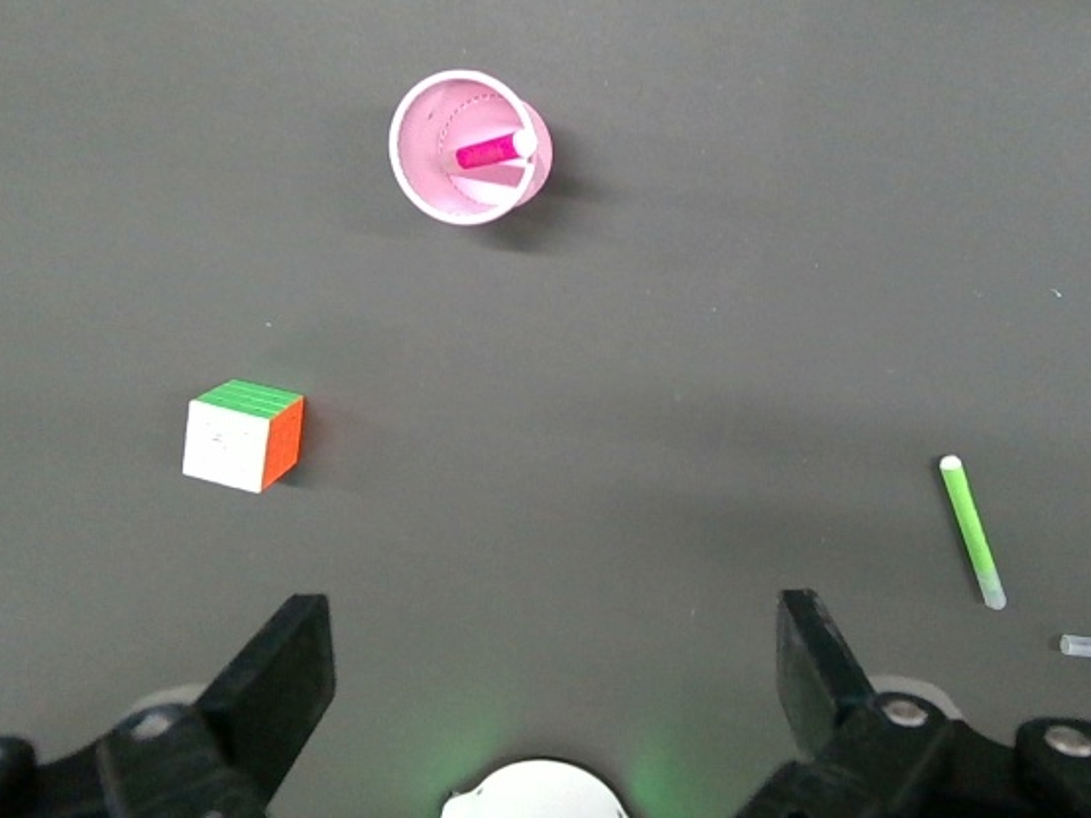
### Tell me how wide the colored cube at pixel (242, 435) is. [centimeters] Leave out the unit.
8.3

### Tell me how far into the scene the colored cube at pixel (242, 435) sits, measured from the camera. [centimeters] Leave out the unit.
55.0

